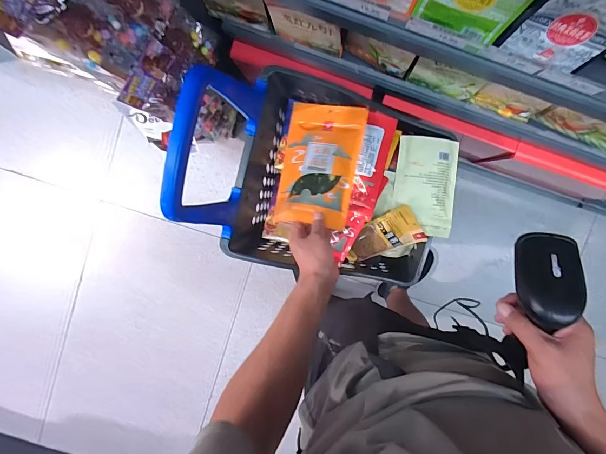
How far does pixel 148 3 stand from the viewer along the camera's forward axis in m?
0.520

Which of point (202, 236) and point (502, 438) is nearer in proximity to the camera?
point (502, 438)

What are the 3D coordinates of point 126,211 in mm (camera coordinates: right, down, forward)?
(-634, -57, 1335)

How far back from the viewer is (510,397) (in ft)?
1.108

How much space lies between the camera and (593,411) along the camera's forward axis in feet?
1.022

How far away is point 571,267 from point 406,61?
1.737ft

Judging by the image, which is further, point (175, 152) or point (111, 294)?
point (111, 294)

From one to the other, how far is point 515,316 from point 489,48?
16.24 inches

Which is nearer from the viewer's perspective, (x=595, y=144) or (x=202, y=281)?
(x=595, y=144)

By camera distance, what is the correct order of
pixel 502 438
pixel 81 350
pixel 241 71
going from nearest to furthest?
1. pixel 502 438
2. pixel 241 71
3. pixel 81 350

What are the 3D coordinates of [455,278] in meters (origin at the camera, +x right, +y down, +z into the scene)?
(0.603, 0.202, 1.329)

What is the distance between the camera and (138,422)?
1483mm

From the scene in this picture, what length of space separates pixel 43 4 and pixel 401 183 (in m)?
0.643

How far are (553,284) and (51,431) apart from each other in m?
1.821

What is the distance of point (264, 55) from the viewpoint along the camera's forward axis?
0.889 metres

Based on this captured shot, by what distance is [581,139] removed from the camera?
771 mm

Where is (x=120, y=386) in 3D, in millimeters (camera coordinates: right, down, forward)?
(-723, 637, 1471)

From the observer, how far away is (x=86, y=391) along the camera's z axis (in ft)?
4.790

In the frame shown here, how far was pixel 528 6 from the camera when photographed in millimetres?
430

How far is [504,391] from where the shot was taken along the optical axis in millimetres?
346

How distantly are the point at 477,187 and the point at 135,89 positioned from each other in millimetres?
1154

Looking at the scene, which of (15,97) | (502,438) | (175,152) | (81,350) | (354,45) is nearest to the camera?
(502,438)

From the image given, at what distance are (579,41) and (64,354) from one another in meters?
1.776
